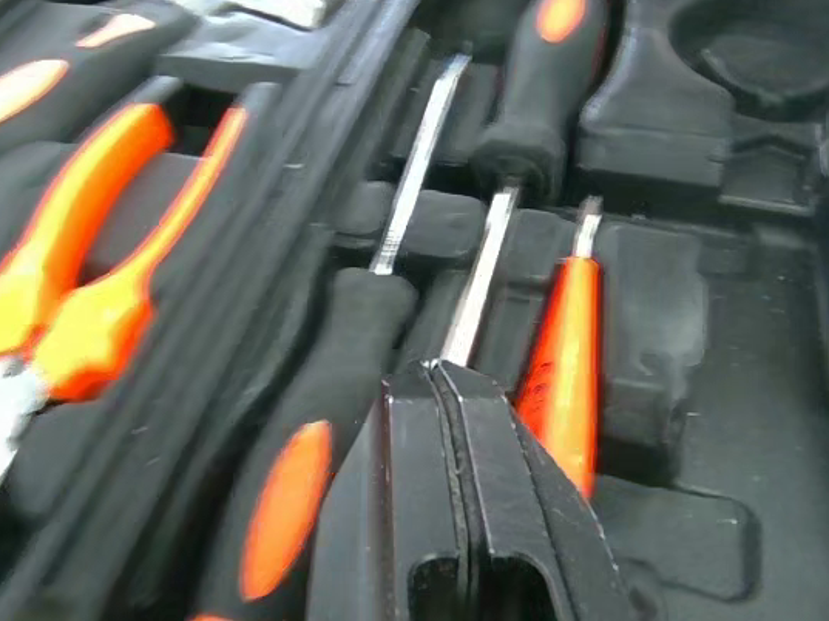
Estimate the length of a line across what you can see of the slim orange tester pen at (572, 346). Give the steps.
Real size ≈ 1.3 cm
Edges: (532, 344), (600, 348)
Apparent size = √((600 − 532)² + (348 − 344)²) = 68 px
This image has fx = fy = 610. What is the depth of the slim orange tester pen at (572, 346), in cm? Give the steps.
Distance from the camera = focal length × real size ÷ apparent size = 610 × 1.3 ÷ 68 = 11.7 cm
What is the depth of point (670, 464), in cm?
10.9
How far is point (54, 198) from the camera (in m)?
0.14
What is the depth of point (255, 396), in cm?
11.5
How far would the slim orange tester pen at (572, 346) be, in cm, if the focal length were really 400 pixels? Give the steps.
Distance from the camera = focal length × real size ÷ apparent size = 400 × 1.3 ÷ 68 = 7.6 cm
